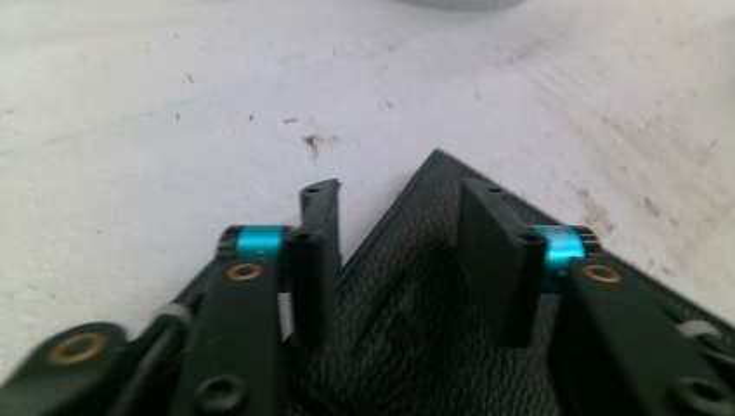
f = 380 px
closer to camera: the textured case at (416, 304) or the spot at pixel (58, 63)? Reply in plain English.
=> It looks like the textured case at (416, 304) is nearer.
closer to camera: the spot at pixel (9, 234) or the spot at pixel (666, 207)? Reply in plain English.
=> It looks like the spot at pixel (9, 234) is nearer.
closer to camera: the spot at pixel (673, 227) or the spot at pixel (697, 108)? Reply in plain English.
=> It looks like the spot at pixel (673, 227) is nearer.
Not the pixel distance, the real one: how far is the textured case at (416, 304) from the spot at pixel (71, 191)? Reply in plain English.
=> 112 mm or so.
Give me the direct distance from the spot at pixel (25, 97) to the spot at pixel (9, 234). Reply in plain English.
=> I get 58 mm.
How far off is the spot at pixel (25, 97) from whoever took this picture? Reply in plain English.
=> The spot at pixel (25, 97) sits about 134 mm away.
